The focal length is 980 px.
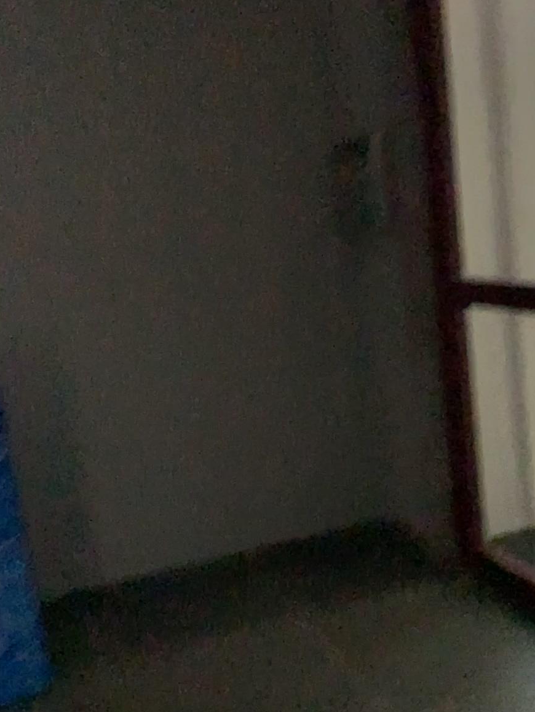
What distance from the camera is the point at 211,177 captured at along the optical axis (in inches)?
148

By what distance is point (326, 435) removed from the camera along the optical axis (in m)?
4.04

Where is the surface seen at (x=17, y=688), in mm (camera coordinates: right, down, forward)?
(-773, 1030, 3043)

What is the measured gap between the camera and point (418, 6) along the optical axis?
3.27m

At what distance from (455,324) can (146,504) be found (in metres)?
1.37

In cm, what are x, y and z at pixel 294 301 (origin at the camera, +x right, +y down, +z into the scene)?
(11, -22, 393)

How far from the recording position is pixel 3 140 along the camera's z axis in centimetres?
353

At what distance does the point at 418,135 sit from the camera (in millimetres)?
3436

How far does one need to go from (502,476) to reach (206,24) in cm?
206

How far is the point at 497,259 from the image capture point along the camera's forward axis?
12.5 ft

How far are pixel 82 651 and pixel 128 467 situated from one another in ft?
2.42

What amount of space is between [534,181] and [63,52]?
69.9 inches

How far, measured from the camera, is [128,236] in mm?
3697

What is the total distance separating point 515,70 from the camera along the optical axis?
3.67 metres

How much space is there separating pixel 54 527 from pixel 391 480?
52.7 inches

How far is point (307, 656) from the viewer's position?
10.3ft

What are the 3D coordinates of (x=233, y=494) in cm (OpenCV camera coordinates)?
(-13, 56, 394)

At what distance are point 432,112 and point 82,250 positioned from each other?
4.39 ft
